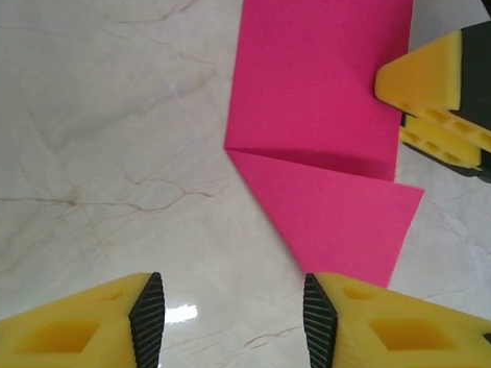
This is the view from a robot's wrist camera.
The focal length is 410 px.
Lateral shift needed to align the end effector with the paper located at column 326, row 7? Report lengths in meters. Round it. -> Right 0.04 metres.
What forward distance along the gripper's pointing direction separates the fingertips from the paper located at column 326, row 7? Report lengths in meters. Round it. -> 0.13 metres.
how far is the paper located at column 326, row 7 off the gripper line vertically in the hand cam
Report lengths in meters. Round it. -> Up 0.04 metres.
